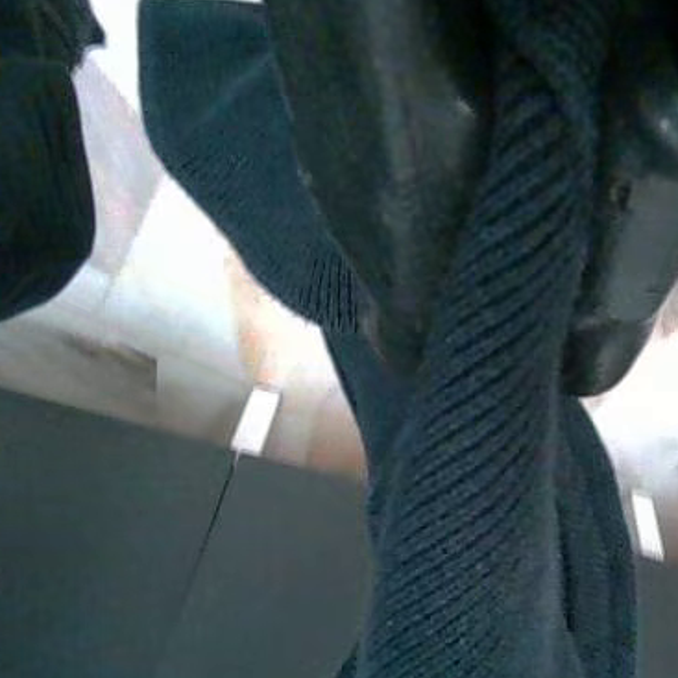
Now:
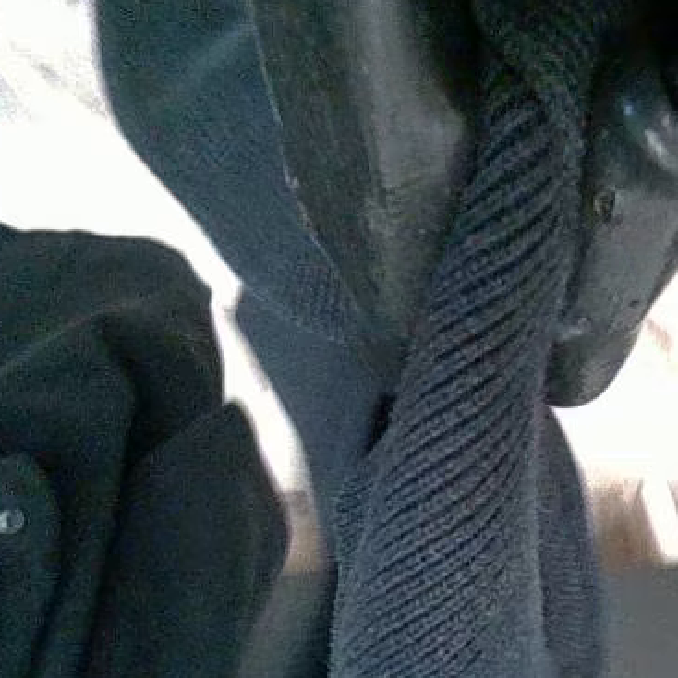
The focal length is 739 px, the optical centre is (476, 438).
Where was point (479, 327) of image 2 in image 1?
moved
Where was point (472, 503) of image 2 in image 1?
moved
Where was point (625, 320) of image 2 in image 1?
on the gripper
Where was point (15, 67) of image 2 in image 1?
out of view
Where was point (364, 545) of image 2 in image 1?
on the gripper
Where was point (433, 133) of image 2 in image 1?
moved
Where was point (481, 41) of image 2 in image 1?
on the gripper
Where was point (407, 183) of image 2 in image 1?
moved
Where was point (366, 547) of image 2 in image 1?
on the gripper
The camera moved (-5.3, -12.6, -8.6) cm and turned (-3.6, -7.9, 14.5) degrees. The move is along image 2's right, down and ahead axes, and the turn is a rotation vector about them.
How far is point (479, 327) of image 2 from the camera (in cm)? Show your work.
Match in image 1: it moved, so can't triangulate
Depth ≈ 5.7 cm
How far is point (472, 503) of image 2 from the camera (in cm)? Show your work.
Match in image 1: it moved, so can't triangulate
Depth ≈ 6.0 cm
